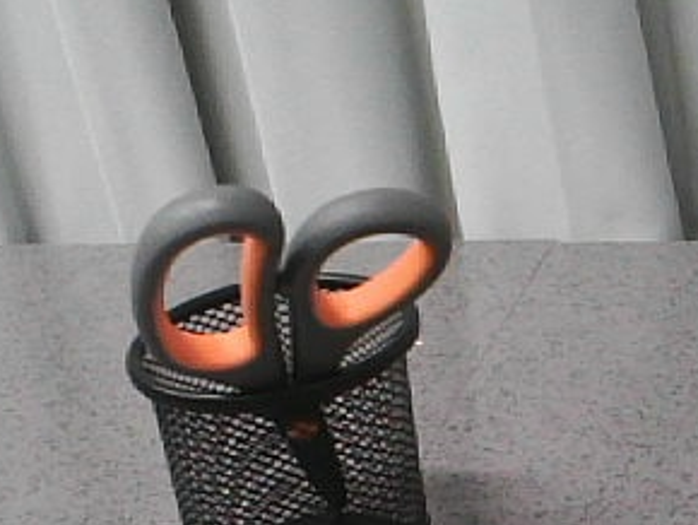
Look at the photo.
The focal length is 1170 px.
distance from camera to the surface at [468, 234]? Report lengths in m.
0.705 m
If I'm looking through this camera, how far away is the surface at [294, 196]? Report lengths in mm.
727 mm
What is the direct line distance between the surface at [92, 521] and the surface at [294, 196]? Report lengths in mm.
309 mm
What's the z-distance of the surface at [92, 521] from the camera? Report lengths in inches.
18.1 in
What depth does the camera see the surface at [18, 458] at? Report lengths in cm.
52.1 cm
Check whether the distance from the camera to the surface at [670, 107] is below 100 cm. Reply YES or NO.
YES
